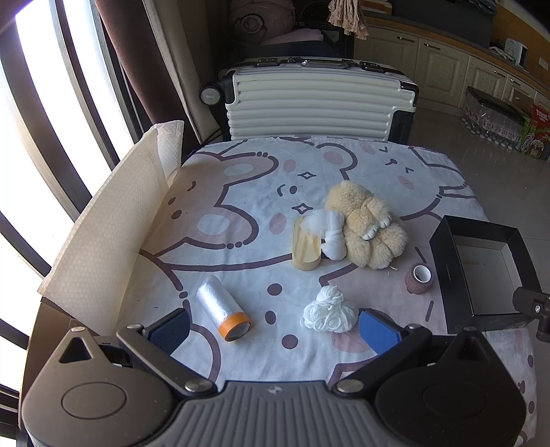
From where the picture was taken, the beige plush toy at x=364, y=227 is about 35.3 cm away.
The camera depth at the white yarn ball at x=328, y=311 is 30.2 cm.
Measured point to point, the brown tape roll at x=419, y=279 and the white yarn ball at x=328, y=311 are 17.5 cm apart.
Point x=145, y=347 and the white foam sheet at x=113, y=227 are 36.1 cm apart.
The vector from the beige plush toy at x=364, y=227 to the wooden cylinder at x=306, y=246 has a length of 9.2 cm.
The distance from the white ribbed suitcase at x=320, y=103 to the bear-print tablecloth at x=241, y=193 is 29.5 cm.
The estimated depth of the white ribbed suitcase at x=320, y=103 from the camera is 53.2 cm.
